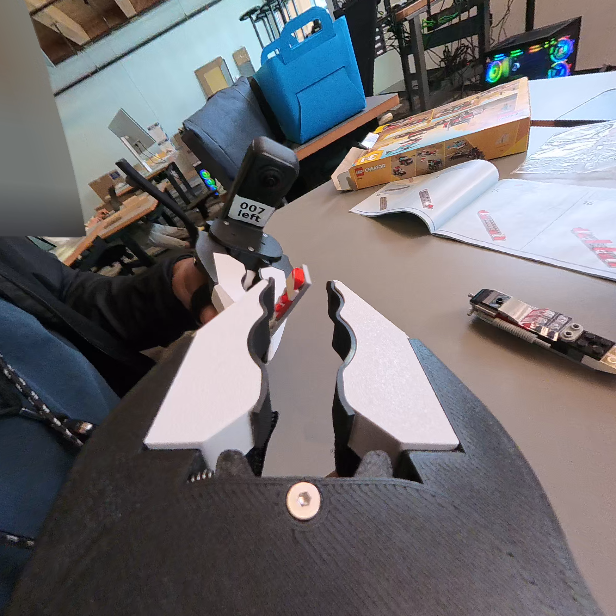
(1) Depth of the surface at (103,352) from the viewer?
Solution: 13.6 inches
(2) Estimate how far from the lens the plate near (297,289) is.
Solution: 6.3 inches
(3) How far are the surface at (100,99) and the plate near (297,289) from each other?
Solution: 261.4 inches
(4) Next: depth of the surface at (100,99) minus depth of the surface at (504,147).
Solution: 167.1 inches
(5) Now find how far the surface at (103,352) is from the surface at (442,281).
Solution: 15.9 inches
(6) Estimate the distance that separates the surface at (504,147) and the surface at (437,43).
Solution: 111.7 inches
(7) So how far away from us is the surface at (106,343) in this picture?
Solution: 13.7 inches
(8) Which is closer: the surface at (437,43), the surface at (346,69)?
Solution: the surface at (346,69)
